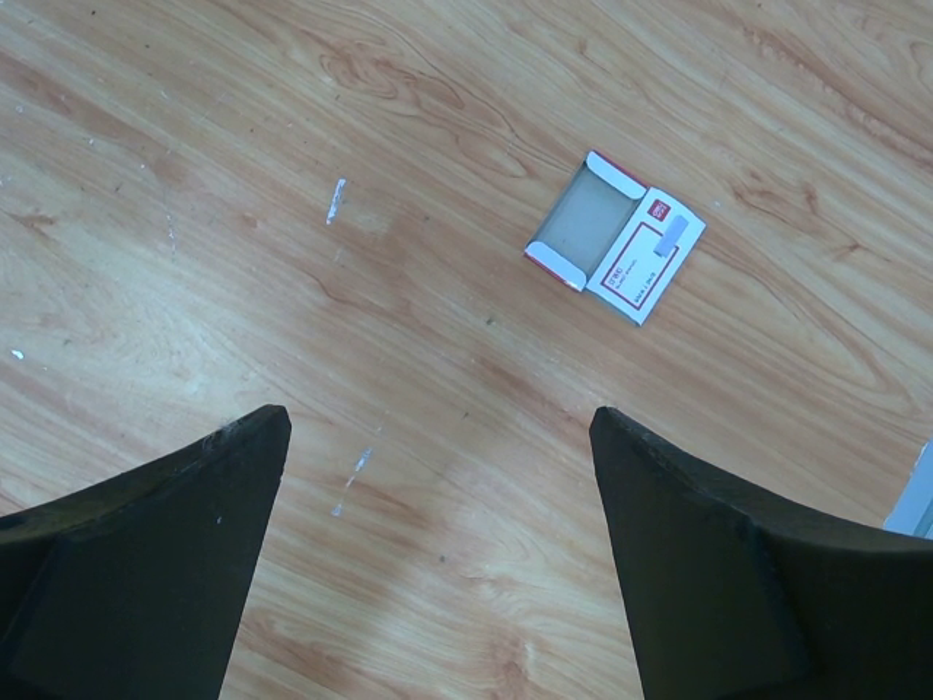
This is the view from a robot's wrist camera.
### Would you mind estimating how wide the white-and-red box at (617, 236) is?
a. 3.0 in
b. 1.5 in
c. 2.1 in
a. 3.0 in

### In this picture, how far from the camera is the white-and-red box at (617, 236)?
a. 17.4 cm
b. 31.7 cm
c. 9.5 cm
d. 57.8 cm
b. 31.7 cm

